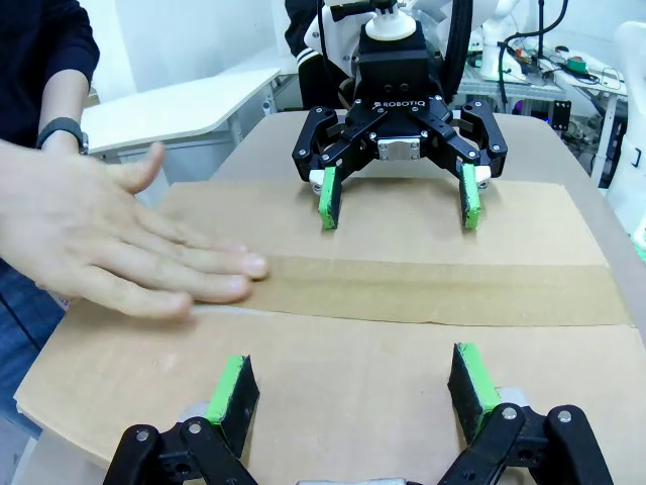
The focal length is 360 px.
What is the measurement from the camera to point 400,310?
6.84 inches

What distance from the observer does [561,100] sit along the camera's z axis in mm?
1289

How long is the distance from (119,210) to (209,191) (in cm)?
11.9

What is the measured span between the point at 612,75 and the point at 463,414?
6.660ft

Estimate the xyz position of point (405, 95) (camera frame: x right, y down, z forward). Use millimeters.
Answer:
(54, -119, 241)

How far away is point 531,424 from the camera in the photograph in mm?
87

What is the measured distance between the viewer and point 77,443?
0.125 m

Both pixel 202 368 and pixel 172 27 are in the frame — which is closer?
pixel 202 368

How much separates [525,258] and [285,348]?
0.472 feet

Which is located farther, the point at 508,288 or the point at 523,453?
the point at 508,288

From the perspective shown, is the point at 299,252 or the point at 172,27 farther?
the point at 172,27

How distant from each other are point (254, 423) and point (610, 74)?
207.2 centimetres

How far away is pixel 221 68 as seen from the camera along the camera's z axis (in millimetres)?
2069

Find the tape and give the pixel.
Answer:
(434, 291)

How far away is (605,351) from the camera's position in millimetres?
137

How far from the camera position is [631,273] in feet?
0.986

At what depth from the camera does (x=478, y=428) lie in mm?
97

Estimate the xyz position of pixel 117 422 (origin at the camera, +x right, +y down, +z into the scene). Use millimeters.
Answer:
(-96, 73, 134)
